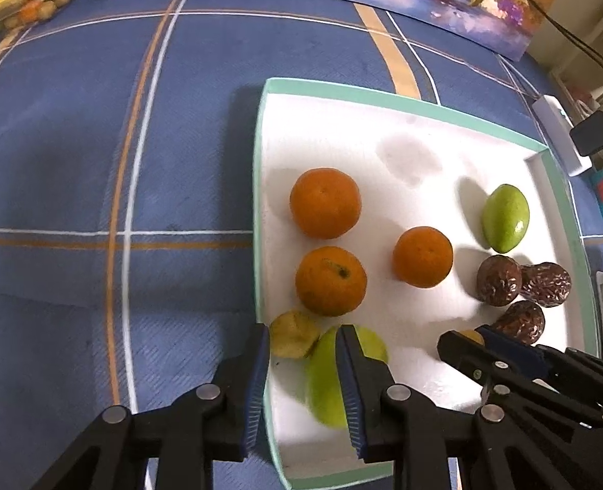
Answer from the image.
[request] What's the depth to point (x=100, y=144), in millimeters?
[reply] 167 mm
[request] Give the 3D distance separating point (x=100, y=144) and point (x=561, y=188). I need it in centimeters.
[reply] 40 cm
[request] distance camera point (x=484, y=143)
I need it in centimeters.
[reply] 24 cm
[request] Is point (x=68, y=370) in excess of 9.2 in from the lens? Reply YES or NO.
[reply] NO
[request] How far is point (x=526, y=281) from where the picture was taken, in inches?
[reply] 7 in
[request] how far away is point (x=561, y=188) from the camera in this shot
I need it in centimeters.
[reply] 23 cm
